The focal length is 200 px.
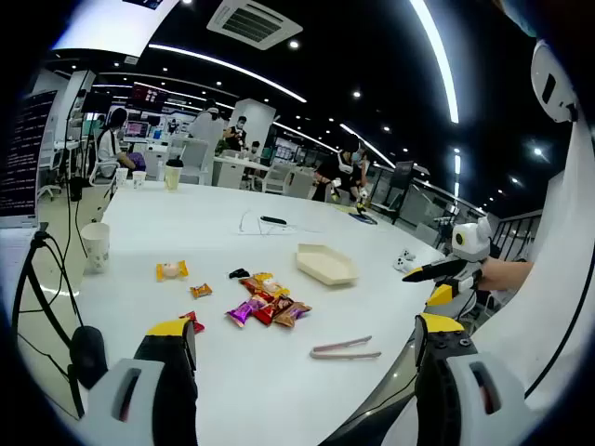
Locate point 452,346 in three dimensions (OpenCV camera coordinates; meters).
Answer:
(0.071, 0.056, 0.060)

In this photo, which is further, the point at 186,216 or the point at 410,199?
the point at 410,199

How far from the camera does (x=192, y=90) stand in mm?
4036

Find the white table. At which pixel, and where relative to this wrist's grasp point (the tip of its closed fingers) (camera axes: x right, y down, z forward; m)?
(224, 381), offset (-0.103, 0.156, 0.067)

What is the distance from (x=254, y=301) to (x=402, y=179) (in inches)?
93.42

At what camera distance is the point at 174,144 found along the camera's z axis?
4.702 feet

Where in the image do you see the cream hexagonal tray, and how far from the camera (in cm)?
(324, 262), 64.1 cm

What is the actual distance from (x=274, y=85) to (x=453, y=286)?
4388 mm

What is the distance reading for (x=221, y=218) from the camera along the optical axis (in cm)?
69.5

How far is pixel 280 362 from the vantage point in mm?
255

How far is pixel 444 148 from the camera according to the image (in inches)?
135.94

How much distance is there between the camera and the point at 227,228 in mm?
637

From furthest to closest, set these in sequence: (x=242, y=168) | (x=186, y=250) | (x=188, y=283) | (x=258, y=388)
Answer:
1. (x=242, y=168)
2. (x=186, y=250)
3. (x=188, y=283)
4. (x=258, y=388)

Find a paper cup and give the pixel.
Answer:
(96, 243)

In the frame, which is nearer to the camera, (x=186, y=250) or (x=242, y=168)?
(x=186, y=250)

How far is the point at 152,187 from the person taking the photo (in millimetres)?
739

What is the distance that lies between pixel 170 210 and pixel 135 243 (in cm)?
26.4

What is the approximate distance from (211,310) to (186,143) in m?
1.795

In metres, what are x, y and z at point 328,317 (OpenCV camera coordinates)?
(0.058, 0.194, 0.397)

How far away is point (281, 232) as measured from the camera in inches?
30.26
